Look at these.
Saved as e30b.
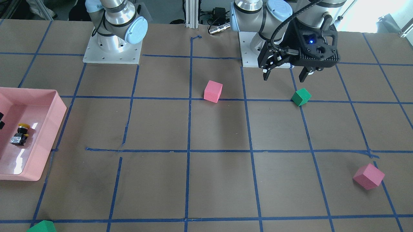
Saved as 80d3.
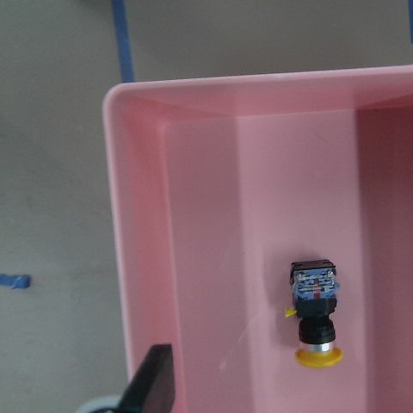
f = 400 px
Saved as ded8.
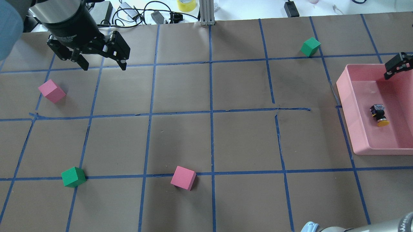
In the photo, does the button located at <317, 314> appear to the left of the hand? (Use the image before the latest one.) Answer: no
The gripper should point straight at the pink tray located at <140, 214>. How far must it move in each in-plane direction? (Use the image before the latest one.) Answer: 9.3 cm left, then 4.2 cm up
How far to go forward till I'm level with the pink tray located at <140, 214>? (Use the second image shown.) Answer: about 10.8 cm
